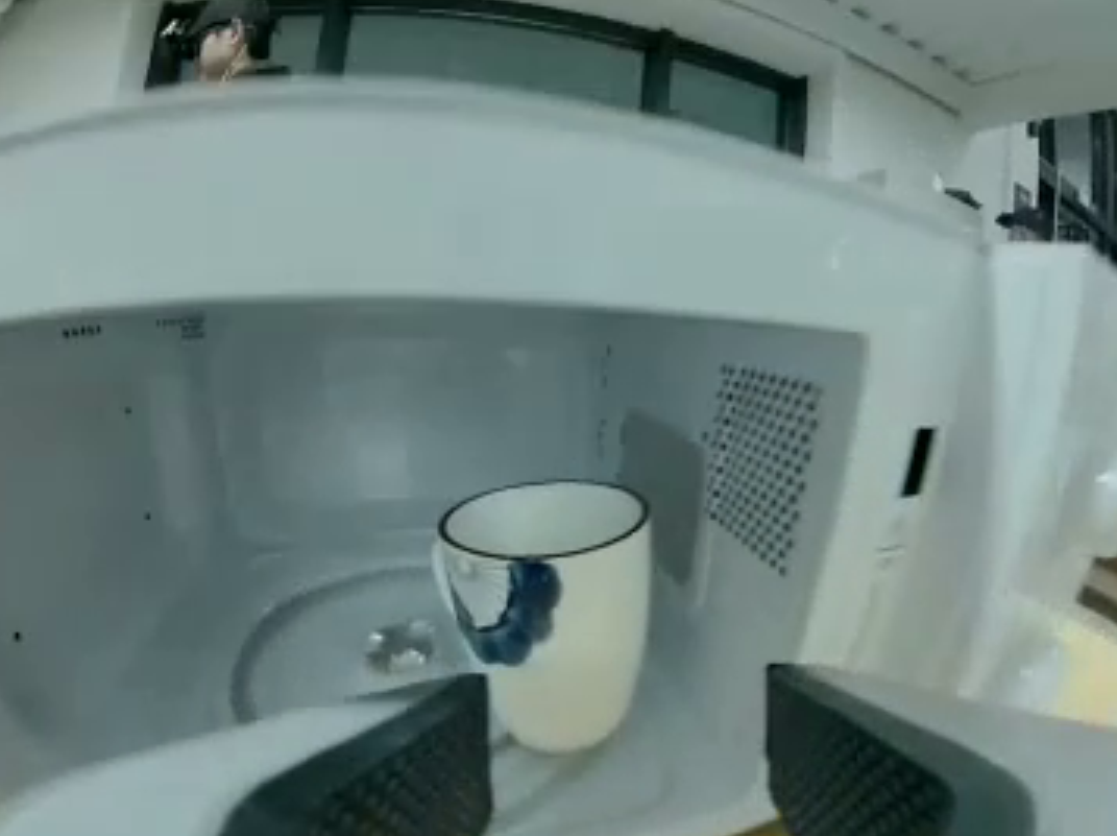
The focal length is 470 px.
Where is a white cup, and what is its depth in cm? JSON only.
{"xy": [539, 571], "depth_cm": 13.5}
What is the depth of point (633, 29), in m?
2.02
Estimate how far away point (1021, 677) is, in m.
0.13
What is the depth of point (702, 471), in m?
0.20
